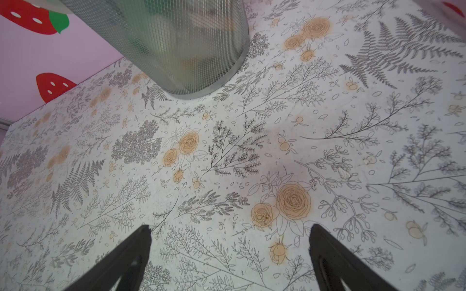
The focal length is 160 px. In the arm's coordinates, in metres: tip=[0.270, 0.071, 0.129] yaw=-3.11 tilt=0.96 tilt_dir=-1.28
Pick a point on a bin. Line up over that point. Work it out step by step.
Bin: pixel (176, 45)
Going straight down, the gripper lands at: (265, 231)
Error right in the image ≈ -0.080 m
Error up in the image ≈ 0.204 m
Image right, in the arm's axes = (cos(yaw), sin(yaw)) = (cos(-3.11), sin(-3.11)) = (-1.000, -0.032)
Image up, in the arm's axes = (-sin(yaw), cos(yaw)) = (0.032, -1.000)
Move = error right · image right + error up · image up = -0.080 · (-1.000, -0.032) + 0.204 · (0.032, -1.000) = (0.087, -0.201) m
New position = tip + move = (0.270, 0.071) + (0.087, -0.201) = (0.357, -0.130) m
Length of the move = √(0.087² + (-0.201)²) = 0.219 m
Lined up before the move (within 0.02 m)? 0.219 ≥ 0.02, so no
